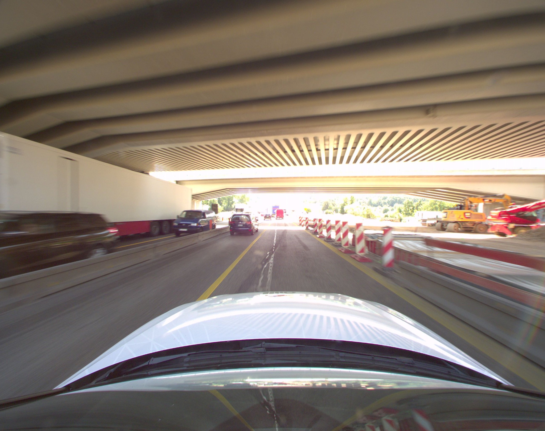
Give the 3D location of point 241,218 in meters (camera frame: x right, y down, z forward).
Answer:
(-2.58, 0.31, 14.87)

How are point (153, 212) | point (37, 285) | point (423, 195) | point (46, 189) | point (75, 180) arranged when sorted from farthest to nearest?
1. point (423, 195)
2. point (153, 212)
3. point (75, 180)
4. point (46, 189)
5. point (37, 285)

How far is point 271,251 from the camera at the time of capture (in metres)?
8.63

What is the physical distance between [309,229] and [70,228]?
662 inches

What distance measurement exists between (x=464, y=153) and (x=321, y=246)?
16942 millimetres

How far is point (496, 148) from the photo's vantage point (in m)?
15.6

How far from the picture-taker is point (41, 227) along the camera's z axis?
218 inches

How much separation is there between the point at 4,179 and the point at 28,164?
83cm

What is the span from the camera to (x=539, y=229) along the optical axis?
50.1 ft

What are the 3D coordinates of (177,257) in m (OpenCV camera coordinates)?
(-3.65, 1.55, 7.51)

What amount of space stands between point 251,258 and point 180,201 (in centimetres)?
1286

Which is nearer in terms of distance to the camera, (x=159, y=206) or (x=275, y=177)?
(x=159, y=206)

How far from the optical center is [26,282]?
3.62 meters

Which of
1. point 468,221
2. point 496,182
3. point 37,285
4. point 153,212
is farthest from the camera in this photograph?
point 496,182

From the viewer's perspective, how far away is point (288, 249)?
8901 mm

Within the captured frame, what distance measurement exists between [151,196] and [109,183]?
11.0 feet

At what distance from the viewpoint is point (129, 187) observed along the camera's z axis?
11.4 metres

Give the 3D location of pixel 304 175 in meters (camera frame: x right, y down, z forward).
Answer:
(3.93, -5.36, 28.61)

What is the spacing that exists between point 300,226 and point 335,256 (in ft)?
58.8

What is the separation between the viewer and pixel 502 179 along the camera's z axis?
24336 millimetres

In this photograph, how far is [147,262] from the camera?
6629mm

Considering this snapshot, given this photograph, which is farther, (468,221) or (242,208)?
(242,208)

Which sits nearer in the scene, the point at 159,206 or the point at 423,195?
the point at 159,206
